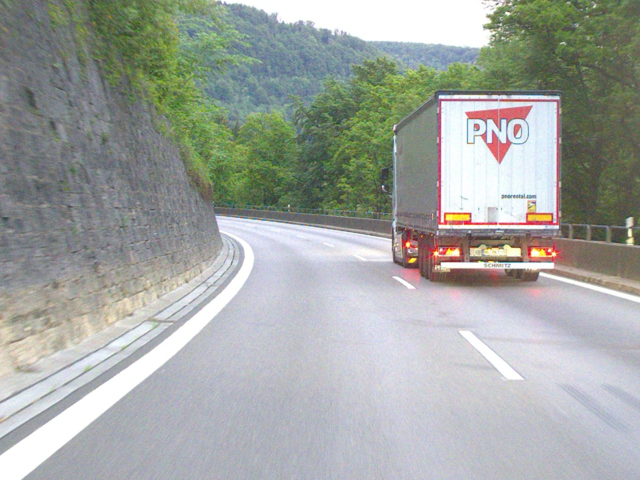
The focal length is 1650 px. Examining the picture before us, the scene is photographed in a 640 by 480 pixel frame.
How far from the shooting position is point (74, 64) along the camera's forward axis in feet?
73.2

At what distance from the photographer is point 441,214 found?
35630 mm

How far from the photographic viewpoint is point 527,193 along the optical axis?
32589mm

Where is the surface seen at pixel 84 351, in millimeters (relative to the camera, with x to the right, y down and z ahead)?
(-2487, 1170, 17441)

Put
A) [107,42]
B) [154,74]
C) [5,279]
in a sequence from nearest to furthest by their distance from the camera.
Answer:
[5,279] → [107,42] → [154,74]

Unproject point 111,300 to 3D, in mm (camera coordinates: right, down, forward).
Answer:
(-2602, 746, 20619)

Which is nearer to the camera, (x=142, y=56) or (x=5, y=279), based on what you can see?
(x=5, y=279)

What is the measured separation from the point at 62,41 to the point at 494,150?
12.7 m

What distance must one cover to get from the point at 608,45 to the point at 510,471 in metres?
48.4

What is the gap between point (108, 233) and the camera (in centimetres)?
2173

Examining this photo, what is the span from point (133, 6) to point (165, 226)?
4.00m

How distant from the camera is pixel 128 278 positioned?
22.8 metres

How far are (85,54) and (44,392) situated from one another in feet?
35.4

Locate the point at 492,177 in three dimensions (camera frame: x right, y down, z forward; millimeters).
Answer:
(3424, -1239, 32573)

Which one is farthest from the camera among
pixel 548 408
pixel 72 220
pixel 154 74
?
pixel 154 74

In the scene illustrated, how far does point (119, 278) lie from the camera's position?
21699 millimetres

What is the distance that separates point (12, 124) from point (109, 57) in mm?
9892

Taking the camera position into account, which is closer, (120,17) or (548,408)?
(548,408)

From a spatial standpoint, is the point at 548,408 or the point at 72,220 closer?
the point at 548,408

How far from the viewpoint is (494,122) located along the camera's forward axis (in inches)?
1282

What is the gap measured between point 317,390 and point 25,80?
6.19 metres

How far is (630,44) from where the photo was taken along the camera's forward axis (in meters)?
59.0

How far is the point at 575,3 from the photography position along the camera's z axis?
58840 mm
